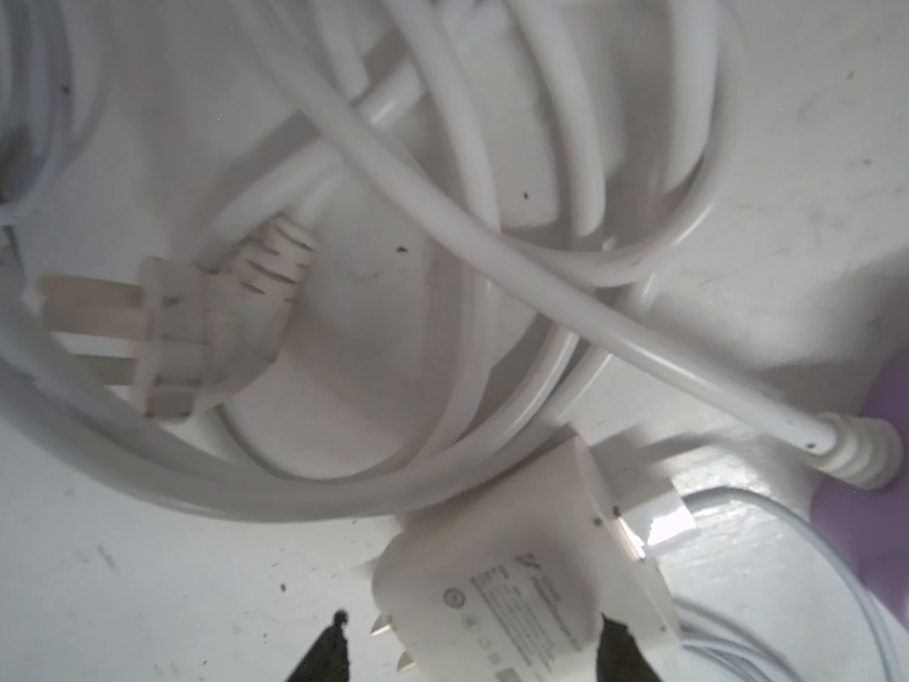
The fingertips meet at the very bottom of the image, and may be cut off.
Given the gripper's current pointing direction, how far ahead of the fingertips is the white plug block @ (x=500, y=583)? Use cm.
About 1.2cm.

